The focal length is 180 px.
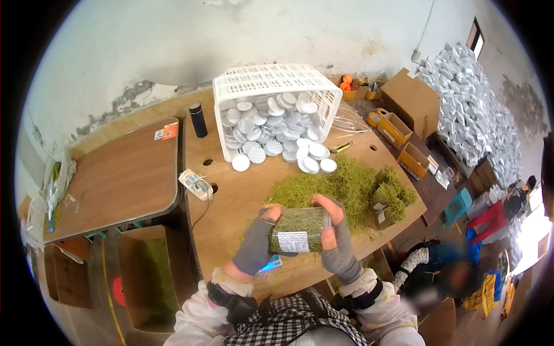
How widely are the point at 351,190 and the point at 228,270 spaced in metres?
0.620

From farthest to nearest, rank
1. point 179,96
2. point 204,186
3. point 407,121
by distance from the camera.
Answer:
point 407,121
point 179,96
point 204,186

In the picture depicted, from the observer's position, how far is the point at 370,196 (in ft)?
2.526

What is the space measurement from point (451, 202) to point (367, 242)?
1921 mm

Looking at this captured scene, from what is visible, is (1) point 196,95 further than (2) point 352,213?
Yes

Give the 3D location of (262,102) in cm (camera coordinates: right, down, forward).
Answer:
(-12.5, -38.4, 85.4)

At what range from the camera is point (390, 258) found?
131.1 centimetres

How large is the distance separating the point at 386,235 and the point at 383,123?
83.5 centimetres

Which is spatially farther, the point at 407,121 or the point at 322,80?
the point at 407,121

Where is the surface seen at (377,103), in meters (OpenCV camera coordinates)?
(0.905, -0.736, 1.479)

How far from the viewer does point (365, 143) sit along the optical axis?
1.032m

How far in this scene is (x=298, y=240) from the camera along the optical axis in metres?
0.283

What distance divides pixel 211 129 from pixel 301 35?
89.6 cm

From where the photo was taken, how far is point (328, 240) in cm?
25.1

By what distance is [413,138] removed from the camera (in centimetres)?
120.8

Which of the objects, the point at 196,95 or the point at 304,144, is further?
the point at 196,95

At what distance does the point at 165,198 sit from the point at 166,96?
708 millimetres

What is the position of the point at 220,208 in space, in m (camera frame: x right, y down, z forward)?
(-0.267, 0.128, 0.680)

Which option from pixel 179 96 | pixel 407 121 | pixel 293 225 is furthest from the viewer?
pixel 407 121

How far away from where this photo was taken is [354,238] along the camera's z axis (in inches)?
27.19

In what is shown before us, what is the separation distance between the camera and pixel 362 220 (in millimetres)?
739

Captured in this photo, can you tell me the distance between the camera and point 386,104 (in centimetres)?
142.1

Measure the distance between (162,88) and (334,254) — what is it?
123.8cm
